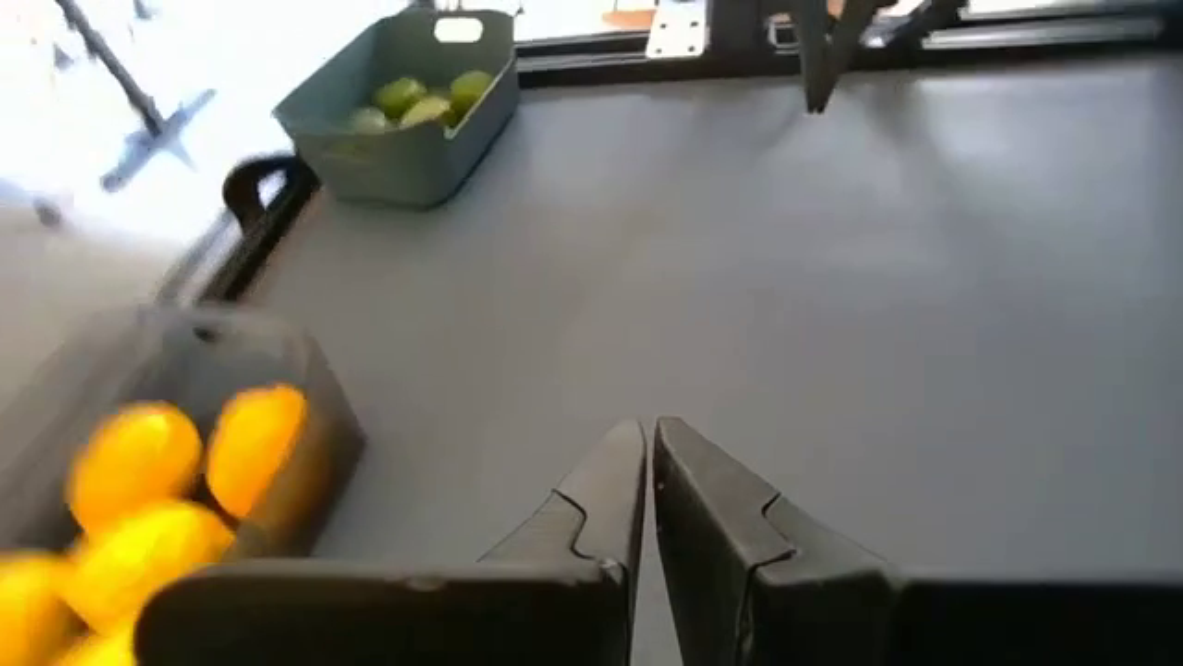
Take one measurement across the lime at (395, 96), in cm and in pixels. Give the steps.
Actual size ~ 4.1 cm
Edges: (381, 110), (414, 80)
Apparent size = sqrt((414 - 381)**2 + (110 - 80)**2) = 45 px
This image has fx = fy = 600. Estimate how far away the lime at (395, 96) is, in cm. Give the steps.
Distance from the camera = focal length * actual size / apparent size = 600 * 4.1 / 45 = 54.7 cm
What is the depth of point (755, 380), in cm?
33.2
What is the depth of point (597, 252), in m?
0.418
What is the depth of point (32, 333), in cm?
178.5
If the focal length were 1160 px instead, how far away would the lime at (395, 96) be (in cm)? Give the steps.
Distance from the camera = focal length * actual size / apparent size = 1160 * 4.1 / 45 = 105.7 cm
